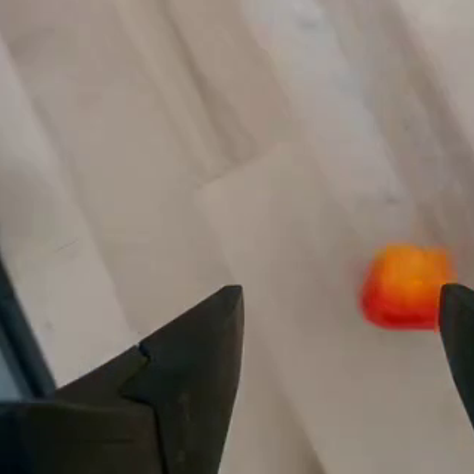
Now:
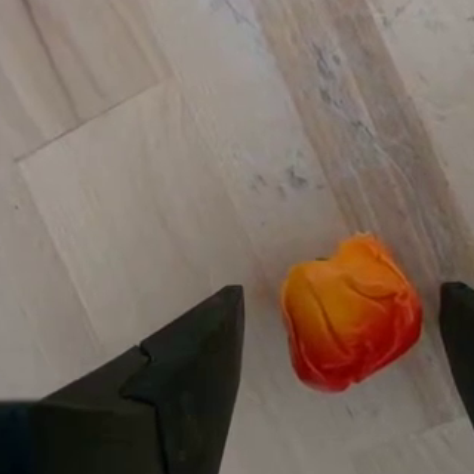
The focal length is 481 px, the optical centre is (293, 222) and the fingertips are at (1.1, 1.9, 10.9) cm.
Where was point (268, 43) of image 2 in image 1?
[369, 107]
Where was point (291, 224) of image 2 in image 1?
[384, 226]
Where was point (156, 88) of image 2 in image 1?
[291, 139]
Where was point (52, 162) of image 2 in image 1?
[217, 190]
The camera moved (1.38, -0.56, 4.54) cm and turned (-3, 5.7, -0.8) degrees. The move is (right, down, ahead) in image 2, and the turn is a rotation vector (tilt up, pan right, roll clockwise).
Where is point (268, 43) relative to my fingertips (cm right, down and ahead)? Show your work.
Match in image 1: (369, 107)
Lens distortion: small
Without the rotation = (369, 107) rotated by (3, -5.7, 0.8) degrees = (323, 82)
Parallax in x = 323 - 268 = 55 px
Pixels from centre = 323 - 293 = 30 px
Depth = (focal length * move right - pixels from centre * move ahead) / parallax = (481 * 1.38 - 30 * 4.54) / 55 = (663.78 - 136.2) / 55 = 527.58 / 55 = 9.6 cm
Right of the camera = (x - centre x) * depth / focal length = (268 - 293) * 9.6 / 481 = -0.5 cm
Down from the camera = (y - centre y) * depth / focal length = (43 - 222) * 9.6 / 481 = -3.6 cm
From the fingertips = (right, down, depth) - fingertips = (-0.5, -3.6, 9.6) - (1.1, 1.9, 10.9) = (-1.6, -5.5, -1.3) cm
Would the fingertips close on that exact spot? no
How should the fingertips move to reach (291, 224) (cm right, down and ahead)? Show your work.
Match in image 1: (384, 226)
Lens distortion: small
Without the rotation = (384, 226) rotated by (3, -5.7, 0.8) degrees = (335, 202)
Parallax in x = 335 - 291 = 44 px
Pixels from centre = 335 - 293 = 42 px
Depth = (focal length * move right - pixels from centre * move ahead) / parallax = (481 * 1.38 - 42 * 4.54) / 44 = (663.78 - 190.68) / 44 = 473.1 / 44 = 10.8 cm
Right of the camera = (x - centre x) * depth / focal length = (291 - 293) * 10.8 / 481 = 0.0 cm
Down from the camera = (y - centre y) * depth / focal length = (224 - 222) * 10.8 / 481 = 0.0 cm
From the fingertips = (right, down, depth) - fingertips = (0.0, 0.0, 10.8) - (1.1, 1.9, 10.9) = (-1.1, -1.9, -0.1) cm
Would the fingertips close on that exact spot? maybe
